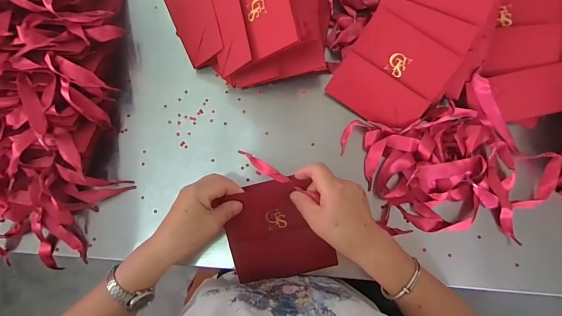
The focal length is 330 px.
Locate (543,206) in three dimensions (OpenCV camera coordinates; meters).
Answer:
(0.477, 0.087, 0.596)

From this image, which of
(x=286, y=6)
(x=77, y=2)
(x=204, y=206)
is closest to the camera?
(x=204, y=206)

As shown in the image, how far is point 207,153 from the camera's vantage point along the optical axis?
50.9cm

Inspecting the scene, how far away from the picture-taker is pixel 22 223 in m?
0.474

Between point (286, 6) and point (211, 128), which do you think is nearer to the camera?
point (286, 6)

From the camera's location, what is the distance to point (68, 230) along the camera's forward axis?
1.576 feet

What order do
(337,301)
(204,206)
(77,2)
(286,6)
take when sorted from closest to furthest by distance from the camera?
(337,301), (204,206), (286,6), (77,2)

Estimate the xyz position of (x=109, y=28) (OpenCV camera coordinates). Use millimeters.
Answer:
(-263, -199, 502)

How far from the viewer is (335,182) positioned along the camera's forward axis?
387 millimetres

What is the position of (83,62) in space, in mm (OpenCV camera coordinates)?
(-284, -138, 470)

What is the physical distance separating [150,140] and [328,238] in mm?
317

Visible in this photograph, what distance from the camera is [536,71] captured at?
0.478 metres

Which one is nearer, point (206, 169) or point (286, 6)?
point (286, 6)

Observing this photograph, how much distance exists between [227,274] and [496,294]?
1088mm

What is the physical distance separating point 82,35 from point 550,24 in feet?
2.198

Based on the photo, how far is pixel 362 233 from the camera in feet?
1.240

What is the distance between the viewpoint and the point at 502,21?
48.4 centimetres

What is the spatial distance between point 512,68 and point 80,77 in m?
0.622

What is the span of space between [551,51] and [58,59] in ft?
2.262

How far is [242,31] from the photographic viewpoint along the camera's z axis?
1.544 feet

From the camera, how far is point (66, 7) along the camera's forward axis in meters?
0.476

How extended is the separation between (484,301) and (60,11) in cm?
141.4

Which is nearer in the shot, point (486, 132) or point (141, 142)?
point (486, 132)
